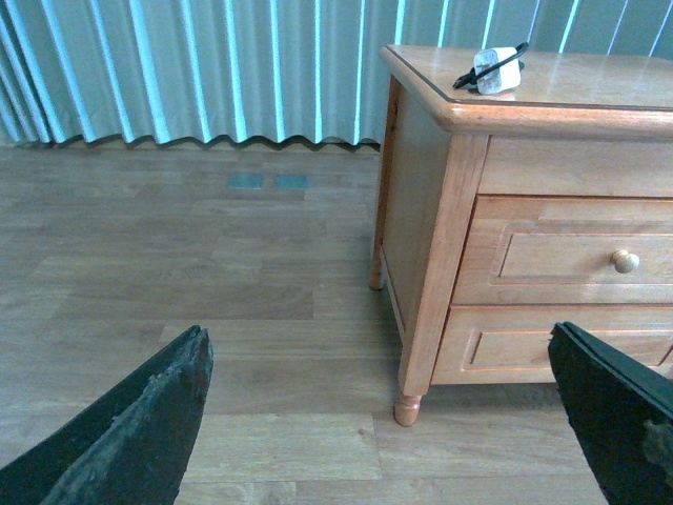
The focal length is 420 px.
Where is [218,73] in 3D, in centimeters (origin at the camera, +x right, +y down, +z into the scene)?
(-45.9, -72.0, 162.0)

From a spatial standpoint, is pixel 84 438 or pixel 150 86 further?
pixel 150 86

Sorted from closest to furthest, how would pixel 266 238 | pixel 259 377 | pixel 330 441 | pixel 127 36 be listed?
pixel 330 441 < pixel 259 377 < pixel 266 238 < pixel 127 36

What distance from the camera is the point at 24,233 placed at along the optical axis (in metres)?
1.14

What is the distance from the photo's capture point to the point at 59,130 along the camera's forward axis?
1.68 m

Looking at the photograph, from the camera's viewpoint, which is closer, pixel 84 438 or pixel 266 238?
pixel 84 438

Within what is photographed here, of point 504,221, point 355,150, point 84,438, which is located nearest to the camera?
point 84,438

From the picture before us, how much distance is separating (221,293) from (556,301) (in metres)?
0.69

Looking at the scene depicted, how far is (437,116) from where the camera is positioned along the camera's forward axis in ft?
1.33

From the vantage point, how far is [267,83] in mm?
1659

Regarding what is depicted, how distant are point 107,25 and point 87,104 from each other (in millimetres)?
317

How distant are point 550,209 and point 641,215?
0.11 m

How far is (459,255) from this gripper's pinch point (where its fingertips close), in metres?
0.38

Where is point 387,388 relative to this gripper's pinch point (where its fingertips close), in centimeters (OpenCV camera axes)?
(8.0, 21.3, 64.2)

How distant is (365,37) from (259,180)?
0.69m

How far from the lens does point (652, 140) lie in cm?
39.7

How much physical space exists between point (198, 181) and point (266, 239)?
0.48 m

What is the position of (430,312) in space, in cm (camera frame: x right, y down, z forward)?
(11.6, 6.7, 51.5)

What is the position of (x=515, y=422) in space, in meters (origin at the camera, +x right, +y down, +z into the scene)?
(0.298, 0.273, 0.693)

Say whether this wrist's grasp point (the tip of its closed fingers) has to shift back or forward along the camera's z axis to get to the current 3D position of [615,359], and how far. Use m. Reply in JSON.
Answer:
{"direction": "back", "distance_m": 0.019}

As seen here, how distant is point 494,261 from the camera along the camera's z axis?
0.47 m

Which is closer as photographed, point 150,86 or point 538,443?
point 538,443

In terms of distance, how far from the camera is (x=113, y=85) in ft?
5.20

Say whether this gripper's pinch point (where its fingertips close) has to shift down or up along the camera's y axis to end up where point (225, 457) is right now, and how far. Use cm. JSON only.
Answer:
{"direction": "down", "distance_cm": 27.9}

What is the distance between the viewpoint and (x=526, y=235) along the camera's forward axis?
1.499 ft

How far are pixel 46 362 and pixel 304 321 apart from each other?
0.49m

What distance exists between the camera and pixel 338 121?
1.78m
